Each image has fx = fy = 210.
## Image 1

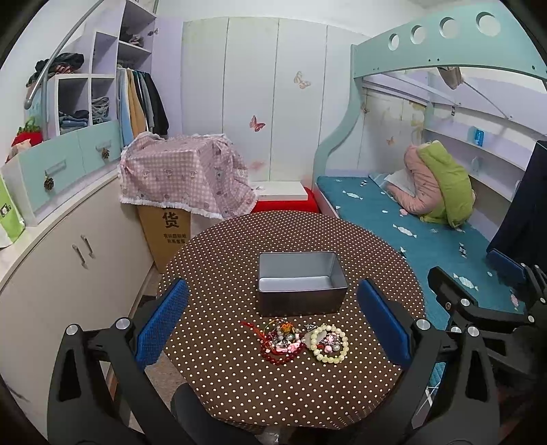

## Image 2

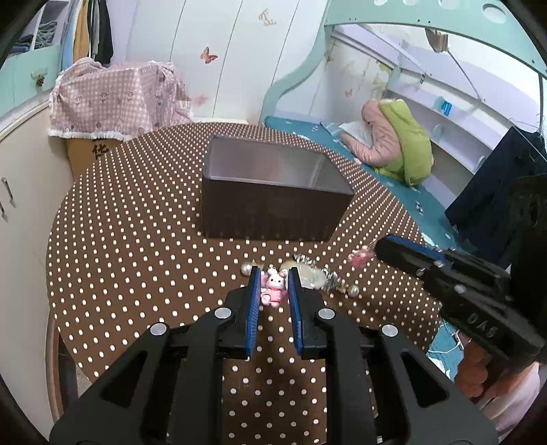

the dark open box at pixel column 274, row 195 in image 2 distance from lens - 17.8 cm
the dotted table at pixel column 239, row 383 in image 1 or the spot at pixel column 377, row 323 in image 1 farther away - The dotted table at pixel column 239, row 383 in image 1
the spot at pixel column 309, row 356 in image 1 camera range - 26.7 cm
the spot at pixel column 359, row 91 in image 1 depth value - 141.5 cm
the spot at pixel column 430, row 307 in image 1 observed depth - 60.5 cm
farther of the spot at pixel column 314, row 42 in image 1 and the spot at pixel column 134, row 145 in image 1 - The spot at pixel column 314, row 42 in image 1
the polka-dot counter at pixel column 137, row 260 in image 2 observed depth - 15.7 cm
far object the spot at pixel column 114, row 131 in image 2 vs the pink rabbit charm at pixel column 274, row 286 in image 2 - The spot at pixel column 114, row 131 in image 2
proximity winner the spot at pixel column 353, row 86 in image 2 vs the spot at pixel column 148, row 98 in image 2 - The spot at pixel column 148, row 98 in image 2
